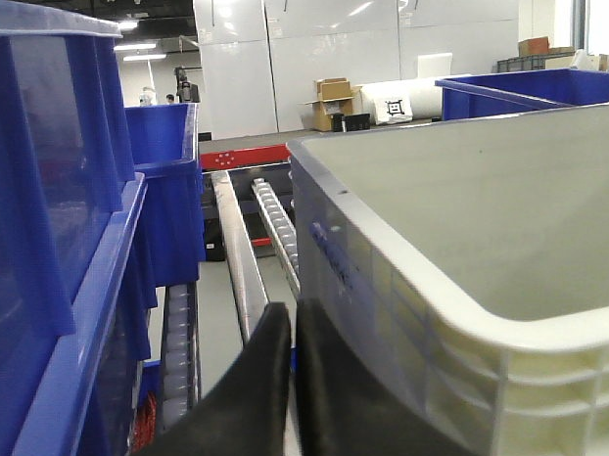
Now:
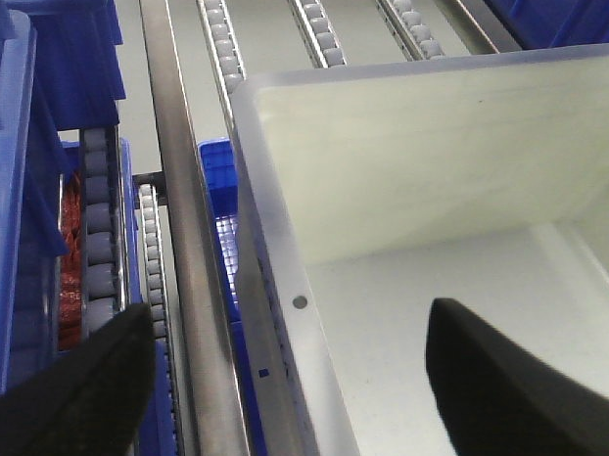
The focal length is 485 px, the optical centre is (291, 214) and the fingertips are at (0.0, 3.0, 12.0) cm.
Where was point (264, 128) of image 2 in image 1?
[313, 154]
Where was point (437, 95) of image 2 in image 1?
[441, 145]
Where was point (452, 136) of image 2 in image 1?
[467, 185]
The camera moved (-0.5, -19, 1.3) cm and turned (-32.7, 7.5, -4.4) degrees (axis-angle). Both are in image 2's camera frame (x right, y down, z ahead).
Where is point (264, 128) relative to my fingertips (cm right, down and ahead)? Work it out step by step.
Match in image 1: (313, 154)
Lens distortion: small
With the camera's turn undone = (313, 154) rotated by (32.7, -7.5, 4.4) degrees = (264, -190)
Parallax in y = -190 − 128 = -318 px
Pixels from centre = -190 − 214 = -404 px
Depth = (focal length × move down − pixels from centre × move ahead) / parallax = (485 × (-19) − (-404) × 1.3) / (-318) = (-9215 − (-525.2)) / (-318) = -8689.8 / (-318) = 27.3 cm
Right of the camera = (x − centre x) × depth / focal length = (264 − 291) × 27.3 / 485 = -1.5 cm
Down from the camera = (y − centre y) × depth / focal length = (128 − 214) × 27.3 / 485 = -4.8 cm
From the fingertips = (right, down, depth) − fingertips = (-1.5, -4.8, 27.3) − (0.0, 3.0, 12.0) = (-1.5, -7.8, 15.3) cm
Is that point where the fingertips would close? no
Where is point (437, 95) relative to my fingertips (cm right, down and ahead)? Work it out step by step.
Match in image 1: (441, 145)
Lens distortion: small
With the camera's turn undone = (441, 145) rotated by (32.7, -7.5, 4.4) degrees = (423, -180)
Parallax in y = -180 − 95 = -275 px
Pixels from centre = -180 − 214 = -394 px
Depth = (focal length × move down − pixels from centre × move ahead) / parallax = (485 × (-19) − (-394) × 1.3) / (-275) = (-9215 − (-512.2)) / (-275) = -8702.8 / (-275) = 31.6 cm
Right of the camera = (x − centre x) × depth / focal length = (437 − 291) × 31.6 / 485 = 9.5 cm
Down from the camera = (y − centre y) × depth / focal length = (95 − 214) × 31.6 / 485 = -7.8 cm
From the fingertips = (right, down, depth) − fingertips = (9.5, -7.8, 31.6) − (0.0, 3.0, 12.0) = (9.5, -10.8, 19.6) cm
Is that point where the fingertips would close? no
